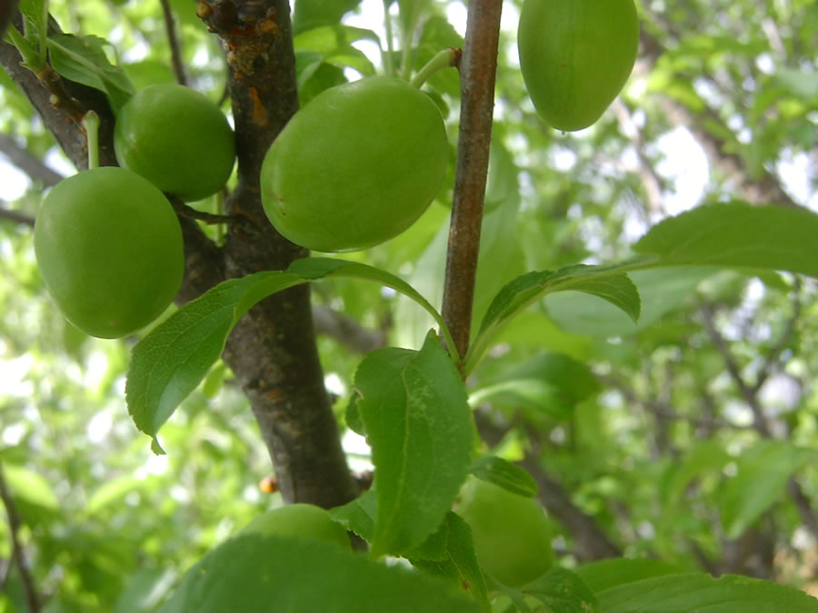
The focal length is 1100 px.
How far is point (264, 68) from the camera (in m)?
0.19
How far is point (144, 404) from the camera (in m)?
0.18
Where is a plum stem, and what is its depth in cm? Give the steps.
Position in the image: (92, 138)
Endpoints: (90, 111), (94, 168)
Size in the image = √((94 - 90)² + (168 - 111)²) = 57 px
Physical size ≈ 1.0 cm
Distance = focal length · physical size / size in the image = 1100 · 1.0 / 57 = 19.3 cm
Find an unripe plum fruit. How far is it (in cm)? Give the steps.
Position in the image: (355, 165)
Endpoints: (274, 225), (435, 107)
Size in the image = √((435 - 274)² + (225 - 107)²) = 200 px
Physical size ≈ 3.2 cm
Distance = focal length · physical size / size in the image = 1100 · 3.2 / 200 = 17.6 cm
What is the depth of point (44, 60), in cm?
19.2
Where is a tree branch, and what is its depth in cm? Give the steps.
Position in the image: (557, 499)
Endpoints: (475, 410), (608, 556)
Size in the image = √((608 - 475)² + (556 - 410)²) = 197 px
Physical size ≈ 8.6 cm
Distance = focal length · physical size / size in the image = 1100 · 8.6 / 197 = 48.0 cm
